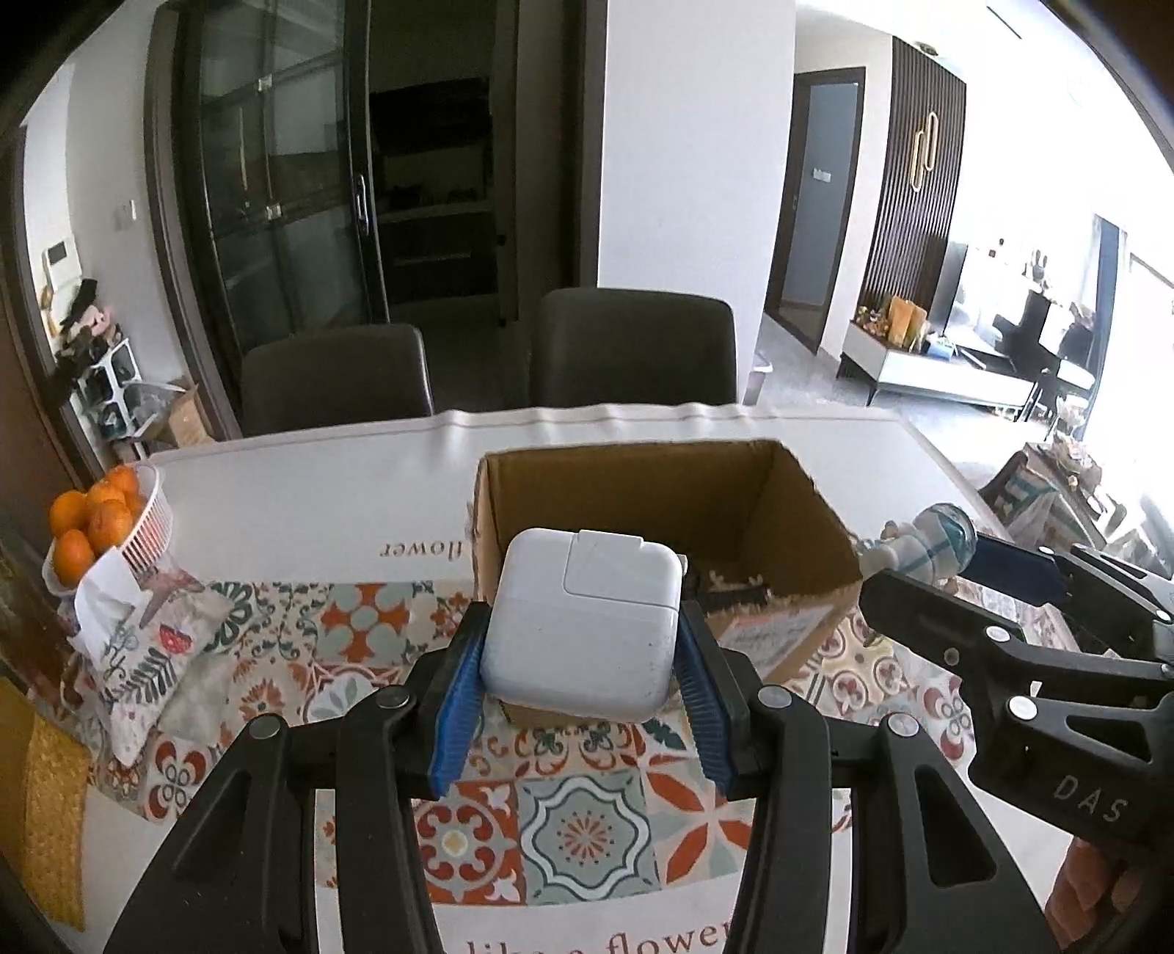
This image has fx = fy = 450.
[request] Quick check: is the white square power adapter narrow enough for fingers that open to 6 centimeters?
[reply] yes
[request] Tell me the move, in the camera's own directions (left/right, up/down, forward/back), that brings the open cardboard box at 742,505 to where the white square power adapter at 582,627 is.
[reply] 14.0 centimeters to the left / 2.3 centimeters down / 28.0 centimeters back
